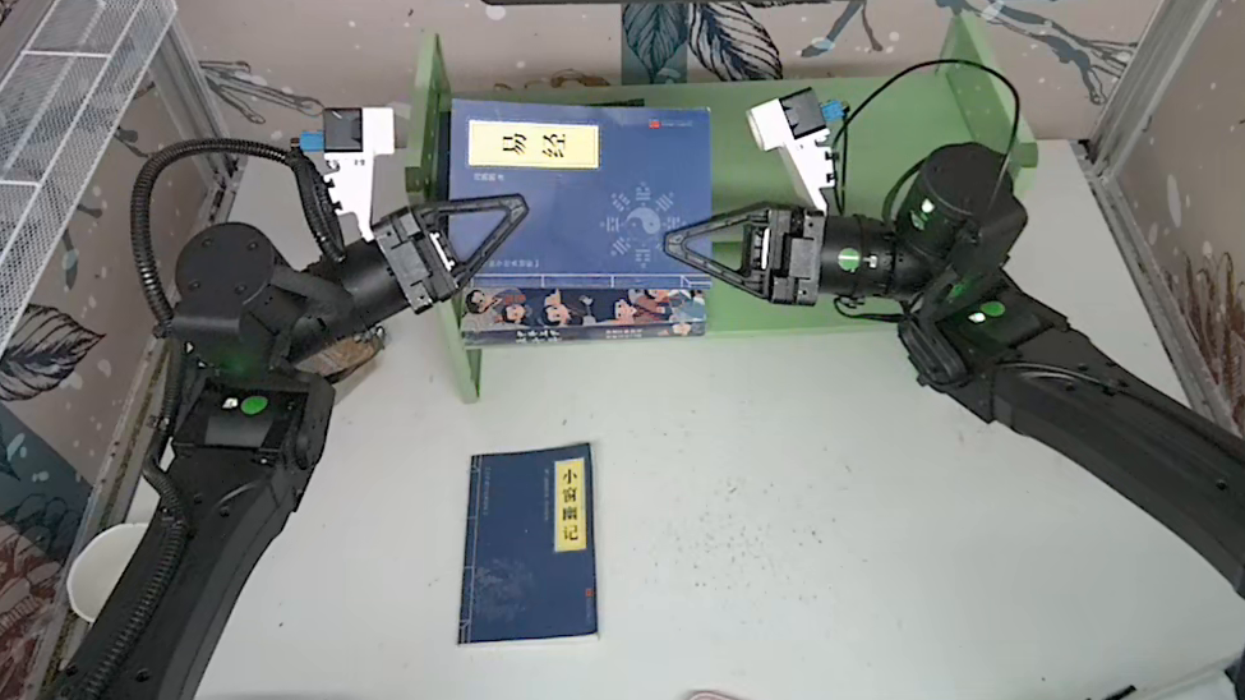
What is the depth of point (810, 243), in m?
0.611
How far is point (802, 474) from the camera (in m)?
0.933
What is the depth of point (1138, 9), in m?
1.105
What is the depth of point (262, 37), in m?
1.127
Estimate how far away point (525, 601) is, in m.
0.847
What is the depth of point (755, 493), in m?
0.929
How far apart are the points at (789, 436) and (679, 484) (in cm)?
12.8
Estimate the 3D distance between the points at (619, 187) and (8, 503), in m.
0.661
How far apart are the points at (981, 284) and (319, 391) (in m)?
0.438
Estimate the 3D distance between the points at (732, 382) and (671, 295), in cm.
15.5
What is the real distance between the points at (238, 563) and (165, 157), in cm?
23.9
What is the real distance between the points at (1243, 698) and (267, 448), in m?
0.543
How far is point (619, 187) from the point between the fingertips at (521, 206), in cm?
7.1
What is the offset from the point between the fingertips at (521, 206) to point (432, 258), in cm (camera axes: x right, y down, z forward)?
-5.5, 3.6, -4.0
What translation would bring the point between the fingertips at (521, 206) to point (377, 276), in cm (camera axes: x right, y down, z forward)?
-8.9, 4.7, -5.0
